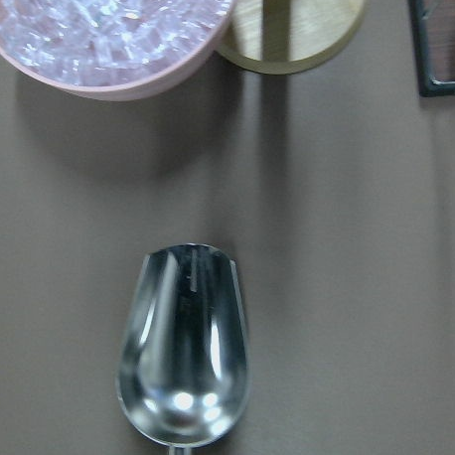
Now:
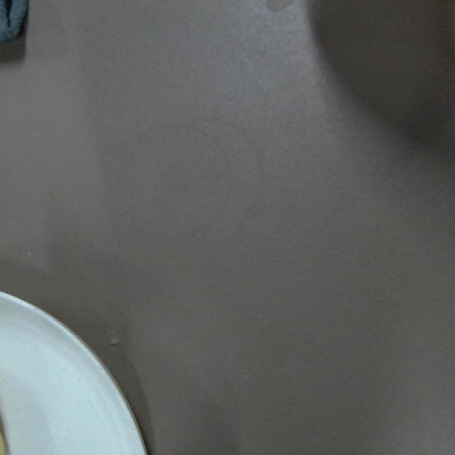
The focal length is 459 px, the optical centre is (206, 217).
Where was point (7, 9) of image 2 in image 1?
out of view
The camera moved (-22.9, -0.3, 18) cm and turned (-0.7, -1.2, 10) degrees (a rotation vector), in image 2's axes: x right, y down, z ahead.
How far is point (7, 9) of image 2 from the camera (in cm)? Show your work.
In image 1: out of view, so can't triangulate
Estimated depth ≈ 25.2 cm
